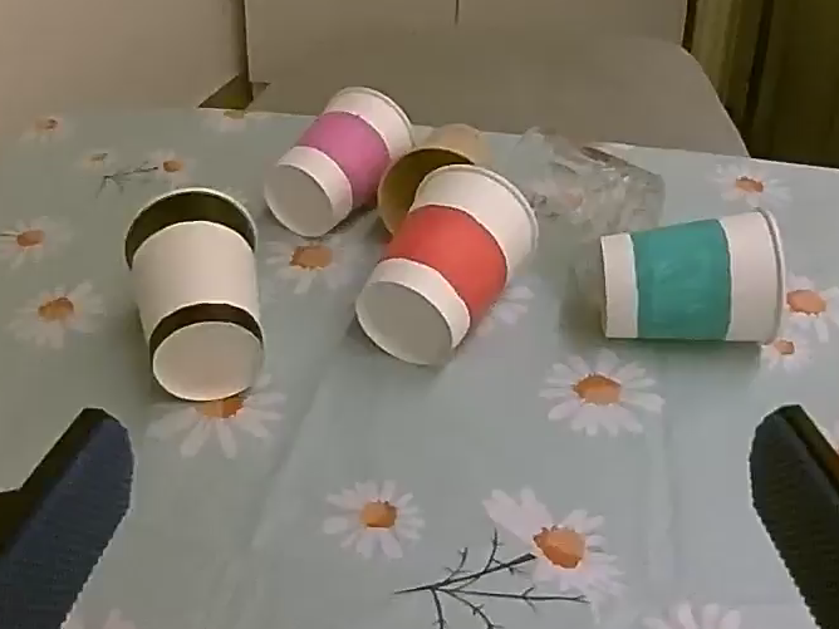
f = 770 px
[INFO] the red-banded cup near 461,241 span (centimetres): 11.0
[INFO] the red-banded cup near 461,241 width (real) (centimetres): 6.0
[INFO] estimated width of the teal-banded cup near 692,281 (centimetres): 5.9
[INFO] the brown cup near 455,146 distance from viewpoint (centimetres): 46.3
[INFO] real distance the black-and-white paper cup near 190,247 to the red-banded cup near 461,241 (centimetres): 13.3
